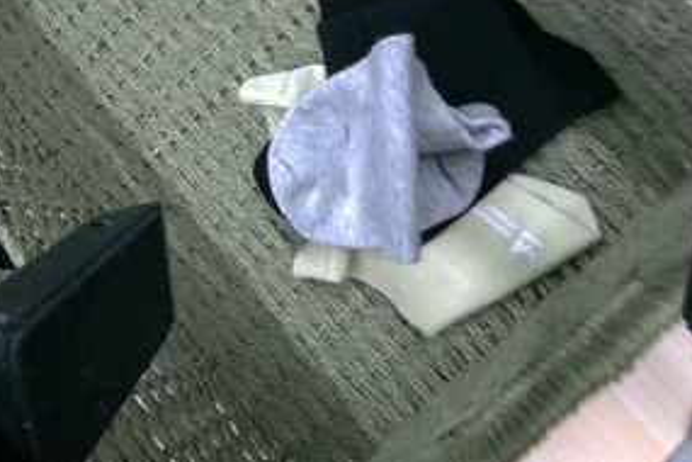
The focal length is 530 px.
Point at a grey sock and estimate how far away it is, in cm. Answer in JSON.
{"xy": [375, 159], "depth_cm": 18.8}
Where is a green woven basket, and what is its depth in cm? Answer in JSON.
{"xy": [69, 44], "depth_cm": 29.1}
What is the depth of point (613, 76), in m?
0.24
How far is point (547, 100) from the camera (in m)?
0.23
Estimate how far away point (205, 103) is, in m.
0.28
